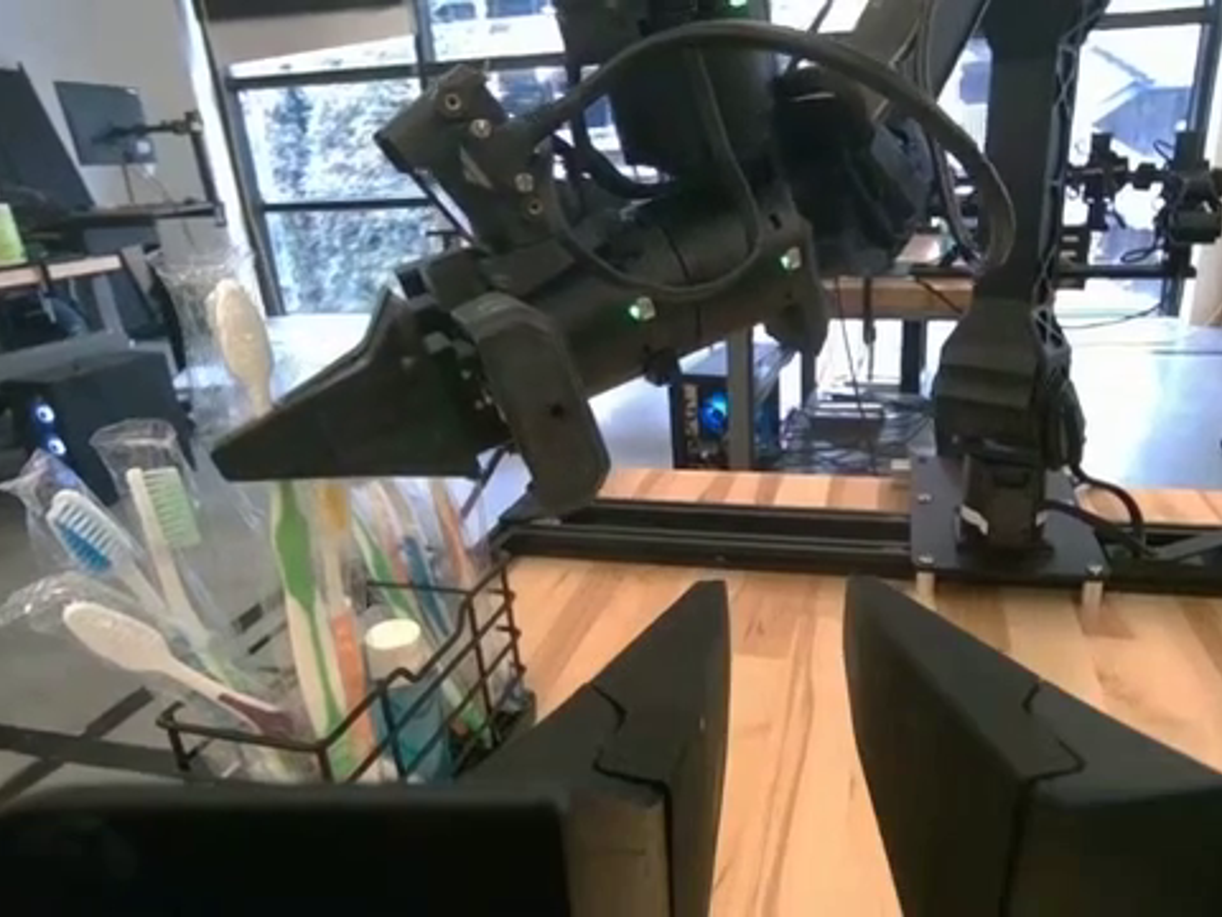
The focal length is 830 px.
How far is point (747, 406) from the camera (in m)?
2.069
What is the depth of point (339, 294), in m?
5.004
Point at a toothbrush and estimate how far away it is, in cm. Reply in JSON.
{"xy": [110, 632], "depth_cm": 25.5}
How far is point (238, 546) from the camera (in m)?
0.287
